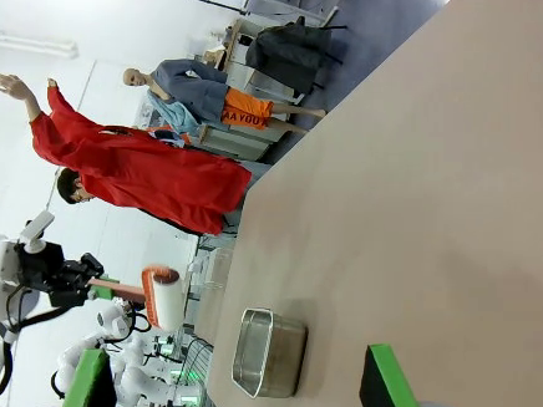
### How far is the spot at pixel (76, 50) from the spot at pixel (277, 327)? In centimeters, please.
~457.2 centimeters

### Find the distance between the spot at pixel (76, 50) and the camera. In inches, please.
~167.6 inches

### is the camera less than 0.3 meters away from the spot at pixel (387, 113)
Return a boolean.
false

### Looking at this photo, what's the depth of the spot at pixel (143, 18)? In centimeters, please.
~383.2 centimeters

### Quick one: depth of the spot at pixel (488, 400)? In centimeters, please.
~26.2 centimeters

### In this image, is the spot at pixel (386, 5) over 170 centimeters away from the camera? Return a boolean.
true

